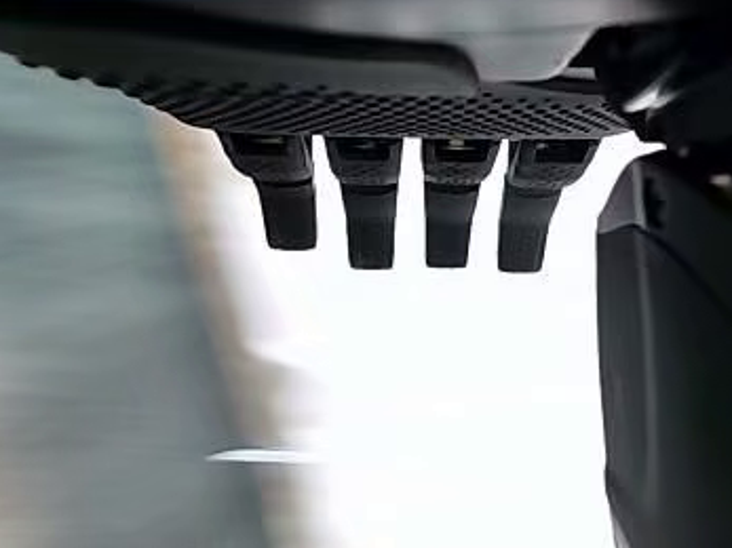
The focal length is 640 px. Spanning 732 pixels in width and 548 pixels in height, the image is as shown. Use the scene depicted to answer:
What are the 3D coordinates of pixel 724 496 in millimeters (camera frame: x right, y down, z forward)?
(37, 23, 64)

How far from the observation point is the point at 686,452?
0.219ft

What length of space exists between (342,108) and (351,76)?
1.0 cm

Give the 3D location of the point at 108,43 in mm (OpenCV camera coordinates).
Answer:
(-25, -23, 66)

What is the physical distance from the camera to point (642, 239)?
7.0cm

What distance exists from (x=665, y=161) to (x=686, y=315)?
0.02 m

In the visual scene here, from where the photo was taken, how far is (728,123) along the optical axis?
2.31 inches

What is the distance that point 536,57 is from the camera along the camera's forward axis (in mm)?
64

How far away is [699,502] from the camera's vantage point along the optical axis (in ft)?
0.22

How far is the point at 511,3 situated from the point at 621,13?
0.01m

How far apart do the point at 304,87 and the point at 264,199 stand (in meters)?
0.10

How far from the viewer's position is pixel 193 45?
6.5 cm

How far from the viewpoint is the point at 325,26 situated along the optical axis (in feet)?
0.20

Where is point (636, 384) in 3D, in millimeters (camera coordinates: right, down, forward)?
(33, 13, 75)

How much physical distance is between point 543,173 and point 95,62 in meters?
0.09

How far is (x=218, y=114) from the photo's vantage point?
0.09m

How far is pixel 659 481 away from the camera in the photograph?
7.2 cm
